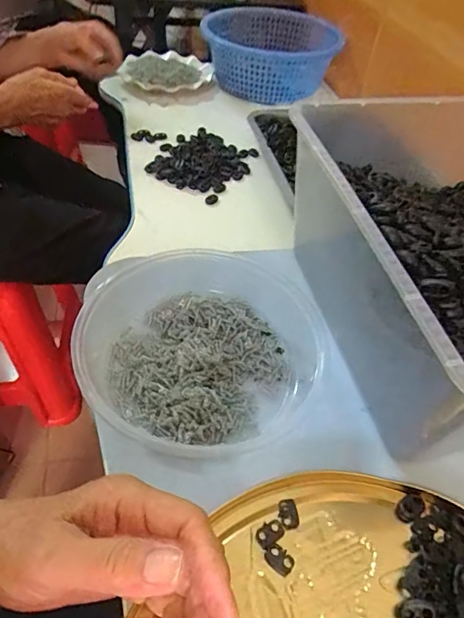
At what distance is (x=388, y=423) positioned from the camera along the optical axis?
0.343 metres

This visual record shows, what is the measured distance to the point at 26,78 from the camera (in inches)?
25.69

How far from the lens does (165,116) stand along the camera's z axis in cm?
85.7

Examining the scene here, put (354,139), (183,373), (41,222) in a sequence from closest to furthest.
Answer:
(183,373) → (354,139) → (41,222)

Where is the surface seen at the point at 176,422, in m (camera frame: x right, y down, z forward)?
(-0.040, 0.083, 0.336)

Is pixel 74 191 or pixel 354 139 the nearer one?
pixel 354 139

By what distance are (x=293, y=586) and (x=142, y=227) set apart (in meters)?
0.494

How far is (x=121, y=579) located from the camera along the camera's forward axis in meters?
0.196

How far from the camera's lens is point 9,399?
3.347ft

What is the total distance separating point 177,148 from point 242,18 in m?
0.533

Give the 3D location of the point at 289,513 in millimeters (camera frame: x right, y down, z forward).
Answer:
(39, 140, 313)

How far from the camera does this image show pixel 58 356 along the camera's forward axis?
3.428 feet

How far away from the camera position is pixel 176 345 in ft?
1.239

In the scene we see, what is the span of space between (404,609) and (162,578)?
17.3cm

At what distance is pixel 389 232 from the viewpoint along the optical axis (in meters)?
0.293

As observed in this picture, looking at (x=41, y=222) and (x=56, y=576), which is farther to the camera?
(x=41, y=222)

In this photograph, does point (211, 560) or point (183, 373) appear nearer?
point (211, 560)

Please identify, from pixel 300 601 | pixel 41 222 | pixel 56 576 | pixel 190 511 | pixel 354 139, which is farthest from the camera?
pixel 41 222

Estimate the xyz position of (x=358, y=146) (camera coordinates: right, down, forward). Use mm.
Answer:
(171, -220, 621)

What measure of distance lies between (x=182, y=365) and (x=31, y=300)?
72.2cm

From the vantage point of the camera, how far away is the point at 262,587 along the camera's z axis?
0.281 m

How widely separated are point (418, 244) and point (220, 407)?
0.180m

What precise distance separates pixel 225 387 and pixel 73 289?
1036mm
